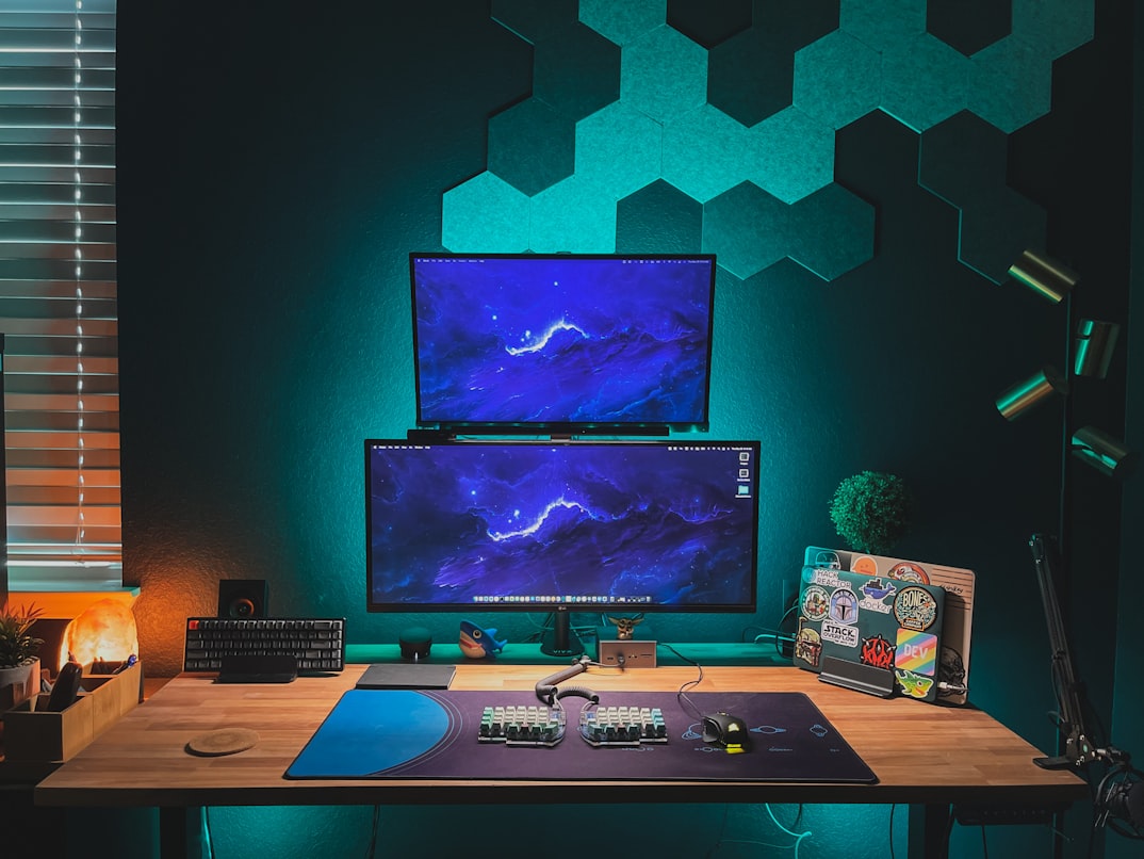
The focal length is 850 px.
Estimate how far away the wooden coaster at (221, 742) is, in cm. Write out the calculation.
Edge pixels: (184, 748), (257, 737)
True size ≈ 13.5 cm
Size in pixels = √((257 - 184)² + (748 - 737)²) = 74 px
Distance from the camera = focal length × true size / size in pixels = 850 × 13.5 / 74 = 155.1 cm
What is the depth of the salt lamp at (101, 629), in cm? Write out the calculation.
Edge pixels: (64, 639), (137, 639)
True size ≈ 16.4 cm
Size in pixels = 137 - 64 = 73 px
Distance from the camera = focal length × true size / size in pixels = 850 × 16.4 / 73 = 191.0 cm
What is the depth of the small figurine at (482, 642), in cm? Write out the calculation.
Edge pixels: (458, 642), (506, 642)
True size ≈ 11.4 cm
Size in pixels = 506 - 458 = 48 px
Distance from the camera = focal length × true size / size in pixels = 850 × 11.4 / 48 = 201.9 cm
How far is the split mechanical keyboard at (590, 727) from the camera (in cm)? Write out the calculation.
Edge pixels: (479, 724), (665, 724)
True size ≈ 35.2 cm
Size in pixels = 665 - 479 = 186 px
Distance from the camera = focal length × true size / size in pixels = 850 × 35.2 / 186 = 160.9 cm
